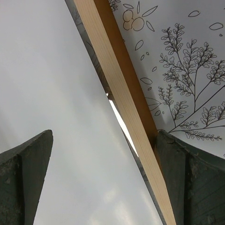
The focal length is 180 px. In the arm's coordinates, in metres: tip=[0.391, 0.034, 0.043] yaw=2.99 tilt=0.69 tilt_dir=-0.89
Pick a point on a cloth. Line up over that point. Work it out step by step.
Cloth: at (200, 70)
Going straight down, the gripper lands at: (120, 119)
Gap right in the picture: about 0.059 m
Gap up in the picture: about 0.053 m
Picture right, in the arm's axes = (cos(yaw), sin(yaw)) = (cos(2.99), sin(2.99)) = (-0.989, 0.151)
Picture up, in the arm's axes = (-sin(yaw), cos(yaw)) = (-0.151, -0.989)
Move = gap right * picture right + gap up * picture up = 0.059 * (-0.989, 0.151) + 0.053 * (-0.151, -0.989) = (-0.066, -0.044) m
Target = tip + move = (0.391, 0.034) + (-0.066, -0.044) = (0.325, -0.010) m
Distance to move = sqrt((-0.066)^2 + (-0.044)^2) = 0.079 m
Lined up before moving (within 0.02 m)? 0.079 >= 0.02, so no
